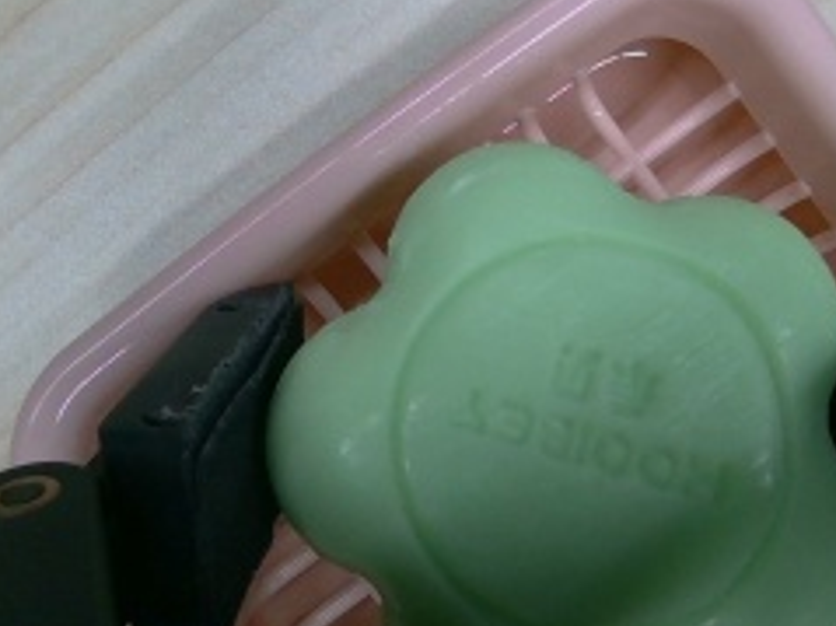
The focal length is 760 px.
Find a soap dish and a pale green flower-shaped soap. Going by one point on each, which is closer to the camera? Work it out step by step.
Soap dish: at (669, 68), depth ≈ 11.7 cm
Pale green flower-shaped soap: at (554, 459), depth ≈ 7.2 cm
Depths: 7.2 < 11.7
Closer: pale green flower-shaped soap
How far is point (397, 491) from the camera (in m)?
0.07
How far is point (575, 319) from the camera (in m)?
0.07
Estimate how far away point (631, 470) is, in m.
0.07
